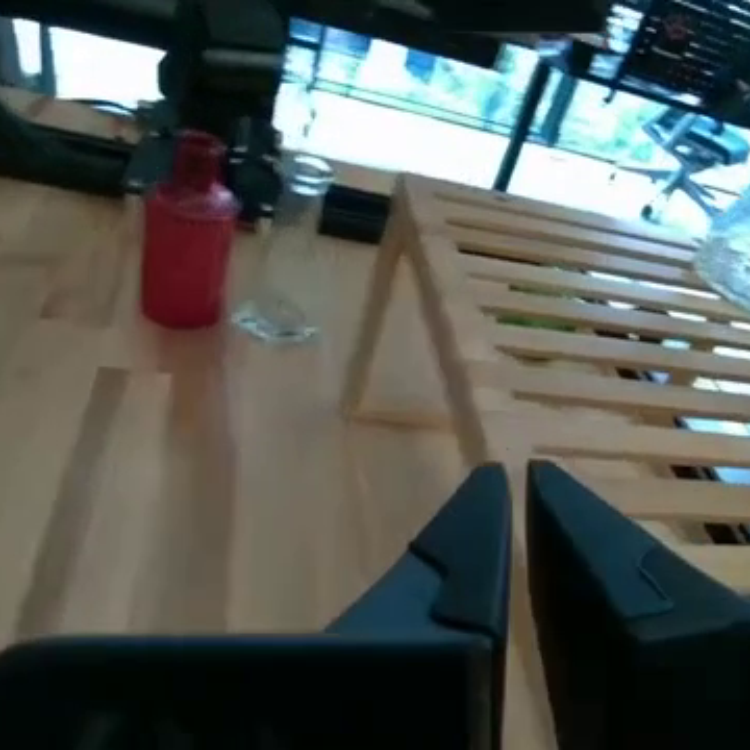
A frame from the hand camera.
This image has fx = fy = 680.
Is the red vase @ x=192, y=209 too wide to fit between gripper fingers opened all the way to 3.2 centimetres?
Answer:
Yes.
right or left: to end up in the horizontal centre of the frame, which way does the red vase move?
Answer:
right
